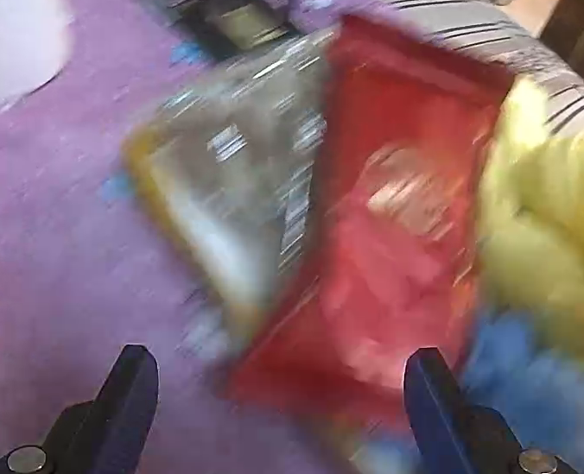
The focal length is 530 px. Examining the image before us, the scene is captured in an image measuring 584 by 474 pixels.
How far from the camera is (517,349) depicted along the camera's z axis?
17.4 centimetres

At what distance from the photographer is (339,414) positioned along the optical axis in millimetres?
171

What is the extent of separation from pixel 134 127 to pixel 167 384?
148 mm

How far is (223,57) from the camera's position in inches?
12.81

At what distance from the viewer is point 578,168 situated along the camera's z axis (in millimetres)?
202

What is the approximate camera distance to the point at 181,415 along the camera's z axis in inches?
8.12

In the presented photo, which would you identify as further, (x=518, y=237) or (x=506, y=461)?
(x=518, y=237)

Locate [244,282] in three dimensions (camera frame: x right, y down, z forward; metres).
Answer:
(-0.019, 0.018, 0.208)

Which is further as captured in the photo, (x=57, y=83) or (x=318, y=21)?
(x=318, y=21)

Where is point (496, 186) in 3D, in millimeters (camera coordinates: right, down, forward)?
(88, -22, 218)

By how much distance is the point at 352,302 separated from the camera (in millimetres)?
173

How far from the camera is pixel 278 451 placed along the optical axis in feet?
0.671

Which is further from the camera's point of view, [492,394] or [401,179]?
[401,179]

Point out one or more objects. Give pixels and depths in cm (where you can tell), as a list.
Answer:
- flowered cloth (41, 287): 22.5 cm
- yellow towel (569, 222): 20.3 cm
- clear bag (235, 152)
- blue cloth (536, 383): 16.3 cm
- red foil packet (388, 222): 18.3 cm

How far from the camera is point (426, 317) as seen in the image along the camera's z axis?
0.574 ft

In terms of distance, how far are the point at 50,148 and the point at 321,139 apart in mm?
155

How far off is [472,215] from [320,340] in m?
0.077

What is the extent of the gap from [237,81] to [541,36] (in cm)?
80.2
